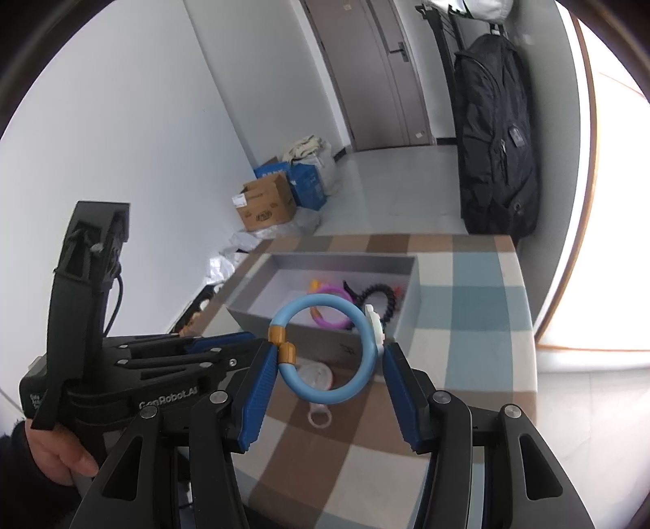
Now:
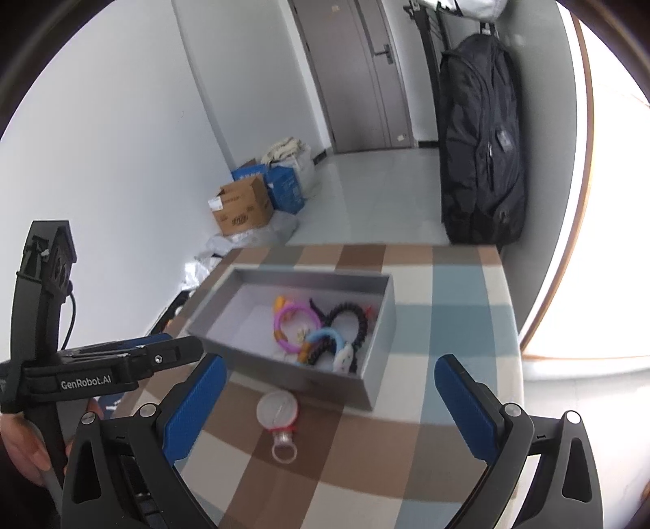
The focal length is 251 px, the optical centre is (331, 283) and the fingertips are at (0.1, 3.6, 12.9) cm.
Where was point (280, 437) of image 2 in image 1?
[316, 405]
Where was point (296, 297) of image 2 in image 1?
[330, 279]
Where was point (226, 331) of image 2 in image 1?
[264, 311]
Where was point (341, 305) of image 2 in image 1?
[371, 287]
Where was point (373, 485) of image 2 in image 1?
[401, 447]
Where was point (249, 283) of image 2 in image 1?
[284, 268]
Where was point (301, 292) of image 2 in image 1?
[334, 275]
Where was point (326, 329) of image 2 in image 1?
[359, 306]
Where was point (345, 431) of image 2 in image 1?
[376, 398]
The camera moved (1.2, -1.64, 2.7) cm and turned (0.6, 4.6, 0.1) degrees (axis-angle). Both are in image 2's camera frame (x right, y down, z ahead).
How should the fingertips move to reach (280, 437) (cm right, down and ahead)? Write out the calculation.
Match in image 1: (316, 405)
Lens distortion: too large to triangulate
Depth by eye ≈ 16.6 cm
Right of the camera ≈ -4.0 cm
Down from the camera ≈ 12.0 cm
Offset = (right, down, depth) − fingertips = (-4.0, 12.0, 16.6) − (0.1, 3.6, 12.9) = (-4.1, 8.4, 3.7) cm
Would closing now pinch that exact spot? no
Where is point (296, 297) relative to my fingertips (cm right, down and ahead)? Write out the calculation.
Match in image 1: (330, 279)
Lens distortion: small
With the camera's turn undone = (330, 279) rotated by (-0.6, -4.6, -0.1) degrees = (310, 282)
Parallax in y = 282 − 297 = -15 px
Pixels from centre = 282 − 283 = -1 px
Depth = (focal length × move down − pixels from centre × move ahead) ÷ parallax = (251 × (-1.64) − (-1) × 2.7) ÷ (-15) = (-411.64 − (-2.7)) ÷ (-15) = -408.94 ÷ (-15) = 27.3 cm
Right of the camera = (x − centre x) × depth ÷ focal length = (296 − 331) × 27.3 ÷ 251 = -3.8 cm
Down from the camera = (y − centre y) × depth ÷ focal length = (297 − 283) × 27.3 ÷ 251 = 1.5 cm
Offset = (right, down, depth) − fingertips = (-3.8, 1.5, 27.3) − (0.1, 3.6, 12.9) = (-3.9, -2.1, 14.4) cm
Would closing now pinch that exact spot? no
